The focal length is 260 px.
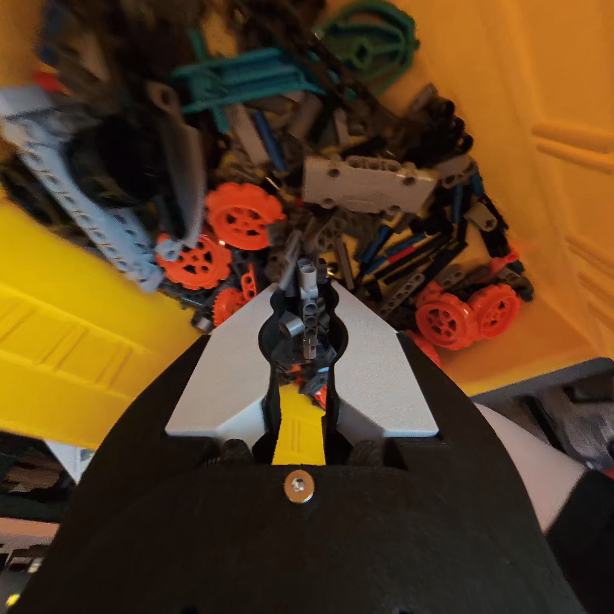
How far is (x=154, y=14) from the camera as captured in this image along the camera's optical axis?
86mm

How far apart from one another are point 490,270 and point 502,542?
0.510ft

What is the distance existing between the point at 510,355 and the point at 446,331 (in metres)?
0.044

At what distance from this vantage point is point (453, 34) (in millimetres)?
74

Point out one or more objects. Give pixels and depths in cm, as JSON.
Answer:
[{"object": "long light-grey beam", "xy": [86, 212], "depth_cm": 11.1}, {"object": "yellow bin", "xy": [66, 332], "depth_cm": 13.1}]

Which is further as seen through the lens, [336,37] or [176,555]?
[336,37]

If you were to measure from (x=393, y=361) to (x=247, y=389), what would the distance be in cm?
4.6

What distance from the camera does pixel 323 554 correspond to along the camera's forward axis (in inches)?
1.65

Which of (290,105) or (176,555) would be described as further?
(290,105)

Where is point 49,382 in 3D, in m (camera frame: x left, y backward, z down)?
(0.120, -0.120, 0.035)

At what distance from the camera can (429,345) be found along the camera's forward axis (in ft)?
0.578

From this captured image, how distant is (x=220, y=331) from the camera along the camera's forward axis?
0.317 feet

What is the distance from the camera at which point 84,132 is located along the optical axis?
0.322 feet

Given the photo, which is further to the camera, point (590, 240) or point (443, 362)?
point (443, 362)

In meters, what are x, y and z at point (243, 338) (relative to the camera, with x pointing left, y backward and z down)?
(0.023, -0.093, 0.011)

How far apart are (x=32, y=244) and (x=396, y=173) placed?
7.29 inches

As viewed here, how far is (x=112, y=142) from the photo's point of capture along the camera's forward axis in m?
0.101

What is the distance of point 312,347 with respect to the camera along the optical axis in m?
0.147
